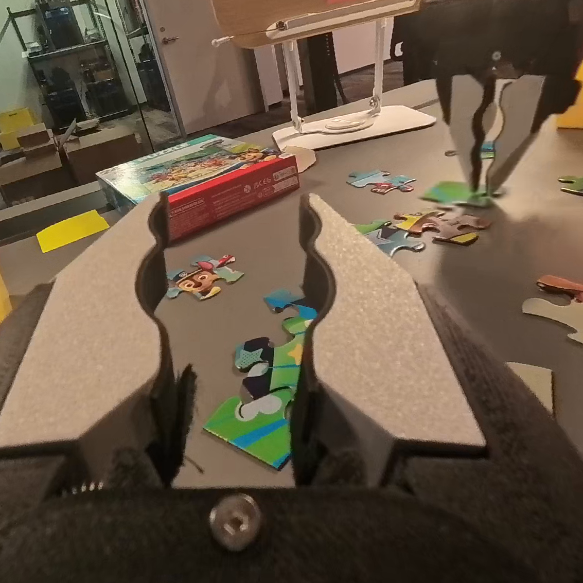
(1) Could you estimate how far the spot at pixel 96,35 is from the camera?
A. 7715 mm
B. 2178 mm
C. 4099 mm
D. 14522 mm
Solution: C. 4099 mm
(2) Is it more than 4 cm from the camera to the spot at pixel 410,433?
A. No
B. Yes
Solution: B. Yes
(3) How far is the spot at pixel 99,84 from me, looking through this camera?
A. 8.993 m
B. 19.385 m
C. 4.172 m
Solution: C. 4.172 m
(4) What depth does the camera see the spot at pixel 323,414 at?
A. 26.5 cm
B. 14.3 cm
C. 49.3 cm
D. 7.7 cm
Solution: D. 7.7 cm
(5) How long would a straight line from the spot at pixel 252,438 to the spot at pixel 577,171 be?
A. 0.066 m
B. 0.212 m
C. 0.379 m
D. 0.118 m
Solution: C. 0.379 m
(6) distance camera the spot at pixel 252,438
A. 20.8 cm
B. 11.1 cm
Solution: A. 20.8 cm
